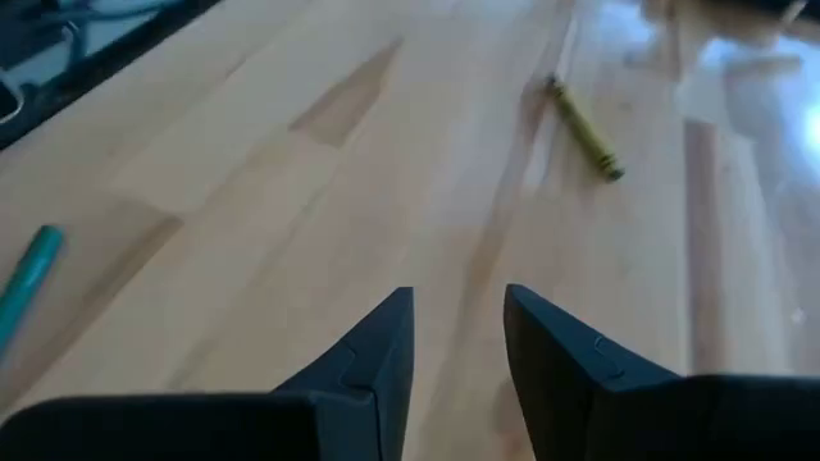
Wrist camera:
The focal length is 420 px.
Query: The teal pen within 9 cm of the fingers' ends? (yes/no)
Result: No
